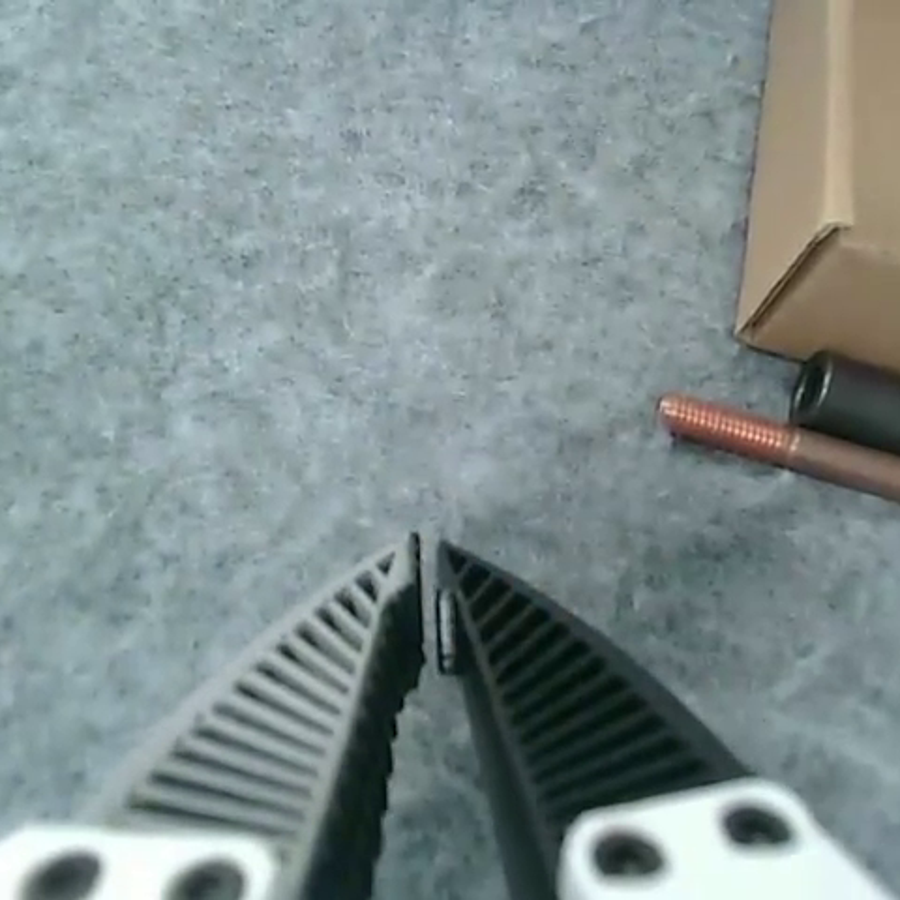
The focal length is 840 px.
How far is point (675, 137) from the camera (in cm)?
23.5
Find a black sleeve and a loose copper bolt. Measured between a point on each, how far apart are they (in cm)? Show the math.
Black sleeve: at (882, 407), depth: about 18.9 cm
Loose copper bolt: at (822, 456), depth: about 19.0 cm
Difference across the image: about 1.7 cm
Depth difference = 19.0 - 18.9 = 0.1 cm
Total distance = sqrt(difference across the image^2 + depth difference^2) = sqrt(1.7^2 + 0.1^2) = 1.7 cm
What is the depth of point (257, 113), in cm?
21.2
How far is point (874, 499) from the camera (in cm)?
19.4
